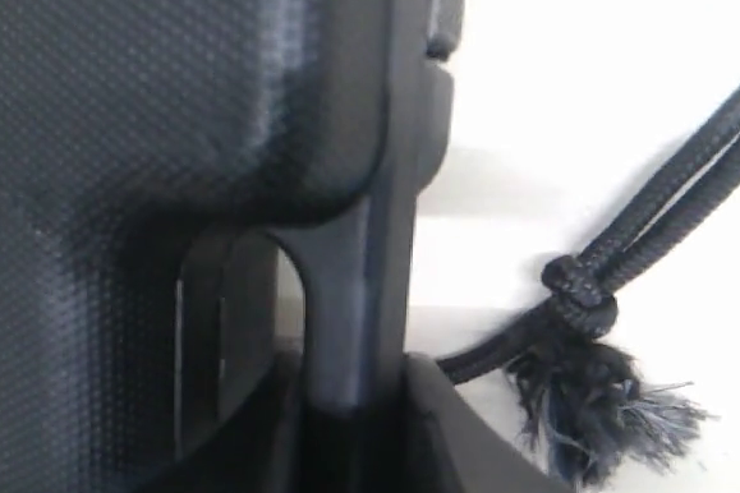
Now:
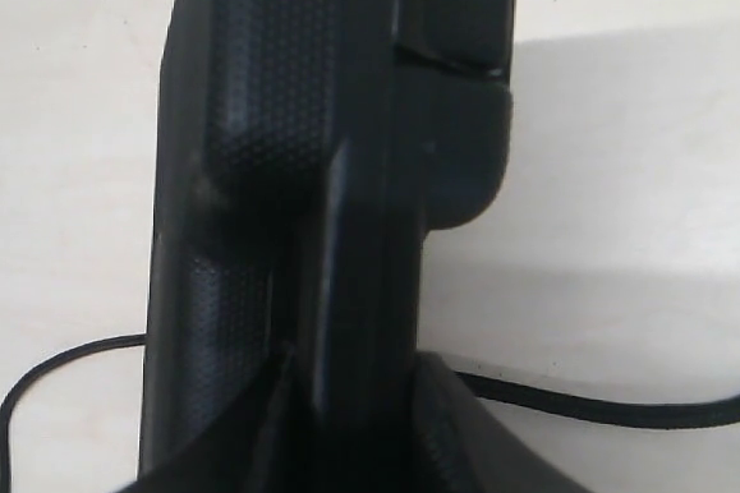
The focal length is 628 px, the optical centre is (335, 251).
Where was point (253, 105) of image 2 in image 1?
moved
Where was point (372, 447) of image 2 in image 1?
moved
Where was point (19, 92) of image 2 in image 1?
out of view
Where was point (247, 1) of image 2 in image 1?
moved
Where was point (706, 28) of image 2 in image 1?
out of view
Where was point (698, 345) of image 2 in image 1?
[508, 296]
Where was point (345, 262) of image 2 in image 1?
moved
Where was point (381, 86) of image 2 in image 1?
moved
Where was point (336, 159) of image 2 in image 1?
moved
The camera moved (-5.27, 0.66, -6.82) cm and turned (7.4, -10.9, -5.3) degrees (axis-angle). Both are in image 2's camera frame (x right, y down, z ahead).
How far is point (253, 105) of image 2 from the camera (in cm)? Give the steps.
In image 1: it moved, so can't triangulate
Estimated depth: about 9.7 cm
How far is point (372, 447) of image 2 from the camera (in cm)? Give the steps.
In image 1: it moved, so can't triangulate
Estimated depth: about 10.1 cm
